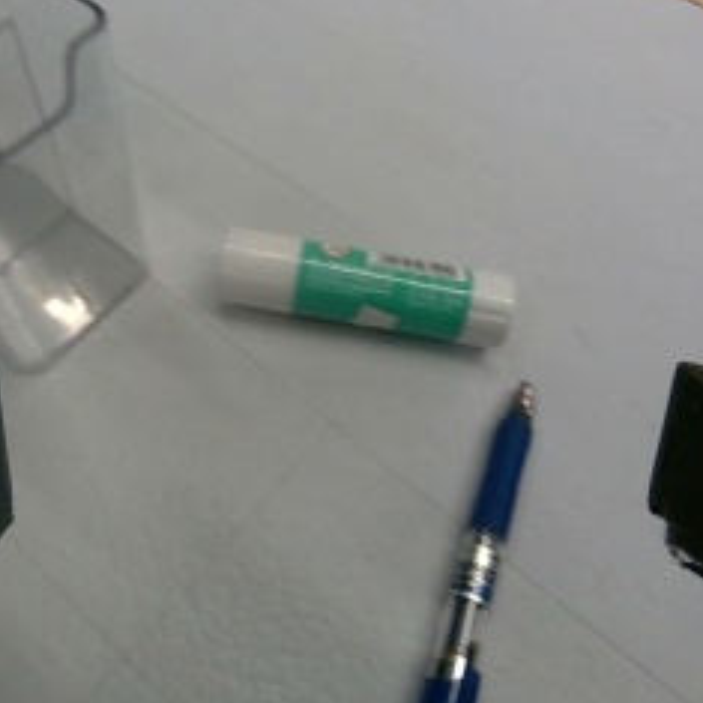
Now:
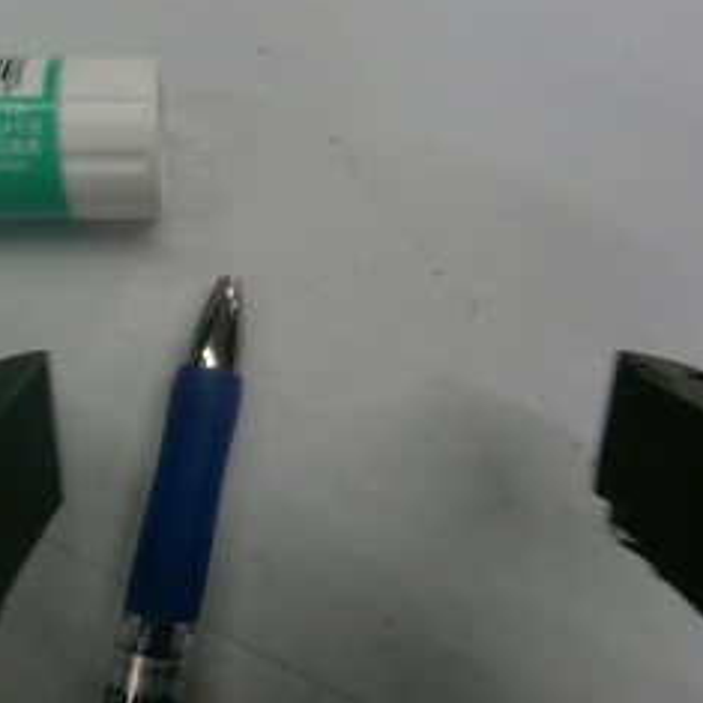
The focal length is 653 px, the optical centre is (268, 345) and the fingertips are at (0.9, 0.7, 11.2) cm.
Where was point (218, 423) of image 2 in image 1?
[520, 446]
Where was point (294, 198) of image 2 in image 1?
[556, 353]
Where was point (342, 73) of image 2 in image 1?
[582, 298]
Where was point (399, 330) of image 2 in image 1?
[612, 429]
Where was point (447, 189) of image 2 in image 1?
[637, 363]
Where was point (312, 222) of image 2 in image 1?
[565, 366]
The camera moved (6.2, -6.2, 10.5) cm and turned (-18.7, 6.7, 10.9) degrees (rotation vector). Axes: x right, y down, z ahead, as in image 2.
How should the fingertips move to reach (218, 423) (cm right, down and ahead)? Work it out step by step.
In image 1: (520, 446)
Lens distortion: small
Corrected for the turn = (520, 446) rotated by (18.7, -6.7, -10.9) degrees = (432, 191)
Disparity in y = 191 - 423 = -232 px
Pixels from centre = 191 - 345 = -154 px
Depth = (focal length * move down - pixels from centre * move ahead) / disparity = (653 * (-6.2) - (-154) * 10.5) / (-232) = (-4048.6 - (-1617)) / (-232) = -2431.6 / (-232) = 10.5 cm
Right of the camera = (x - centre x) * depth / focal length = (218 - 268) * 10.5 / 653 = -0.8 cm
Down from the camera = (y - centre y) * depth / focal length = (423 - 345) * 10.5 / 653 = 1.3 cm
From the fingertips = (right, down, depth) - fingertips = (-0.8, 1.3, 10.5) - (0.9, 0.7, 11.2) = (-1.7, 0.6, -0.7) cm
Would the fingertips close on that exact spot? yes
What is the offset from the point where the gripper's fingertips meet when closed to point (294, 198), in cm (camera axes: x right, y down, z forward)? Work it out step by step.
In image 1: (556, 353)
Lens distortion: small
Corrected for the turn = (556, 353) rotated by (18.7, -6.7, -10.9) degrees = (459, 88)
Disparity in x = 459 - 294 = 165 px
Pixels from centre = 459 - 268 = 191 px
Depth = (focal length * move right - pixels from centre * move ahead) / disparity = (653 * 6.2 - 191 * 10.5) / 165 = (4048.6 - 2005.5) / 165 = 2043.1 / 165 = 12.4 cm
Right of the camera = (x - centre x) * depth / focal length = (294 - 268) * 12.4 / 653 = 0.5 cm
Down from the camera = (y - centre y) * depth / focal length = (198 - 345) * 12.4 / 653 = -2.8 cm
From the fingertips = (right, down, depth) - fingertips = (0.5, -2.8, 12.4) - (0.9, 0.7, 11.2) = (-0.4, -3.5, 1.2) cm
Would the fingertips close on that exact spot? no
